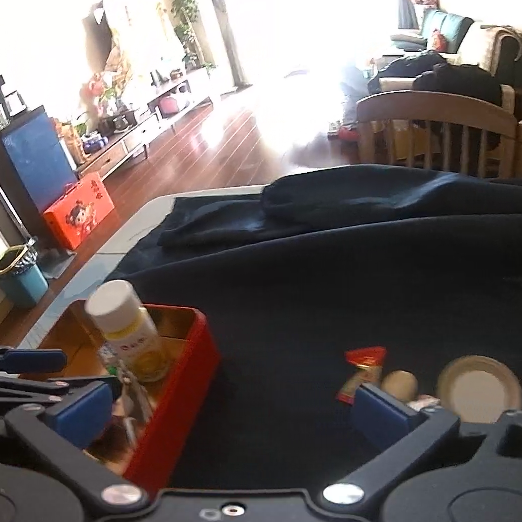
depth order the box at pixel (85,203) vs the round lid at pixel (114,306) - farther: box
